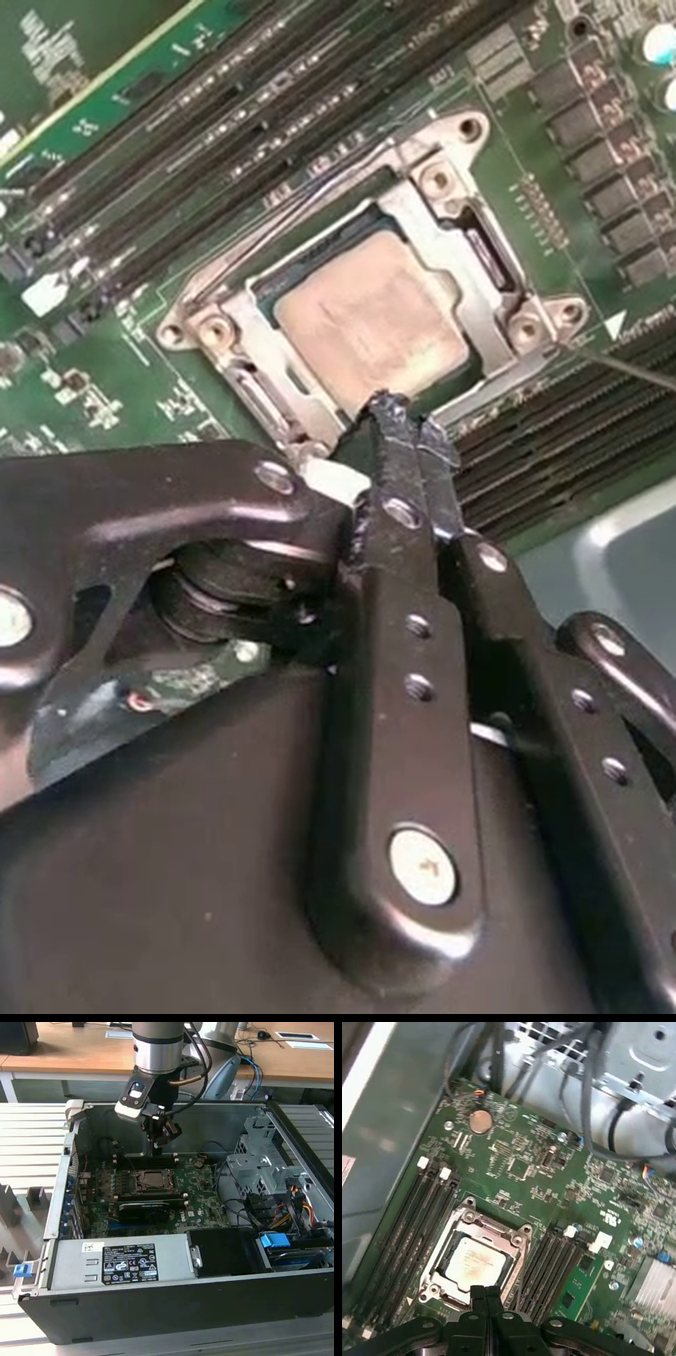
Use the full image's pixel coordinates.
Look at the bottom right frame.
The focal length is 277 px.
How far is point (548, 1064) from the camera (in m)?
0.259
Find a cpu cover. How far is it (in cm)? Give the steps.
Location: (494, 1224)
Edges: (455, 1308), (496, 1220)
Apparent size = √((496 - 455)² + (1308 - 1220)²) = 97 px
Actual size ≈ 8.3 cm
Distance from the camera = focal length × actual size / apparent size = 277 × 8.3 / 97 = 23.7 cm
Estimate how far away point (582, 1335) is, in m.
0.101
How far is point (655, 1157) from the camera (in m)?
0.234
